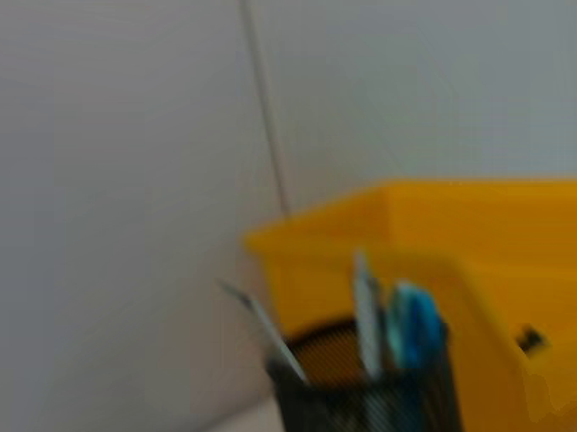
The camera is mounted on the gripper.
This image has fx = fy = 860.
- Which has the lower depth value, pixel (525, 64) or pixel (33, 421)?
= pixel (33, 421)
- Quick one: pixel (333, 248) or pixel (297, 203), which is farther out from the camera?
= pixel (297, 203)
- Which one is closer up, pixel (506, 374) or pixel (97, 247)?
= pixel (506, 374)
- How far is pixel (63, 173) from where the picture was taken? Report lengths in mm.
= 505
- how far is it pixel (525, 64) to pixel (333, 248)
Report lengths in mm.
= 353
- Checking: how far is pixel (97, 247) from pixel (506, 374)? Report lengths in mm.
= 250
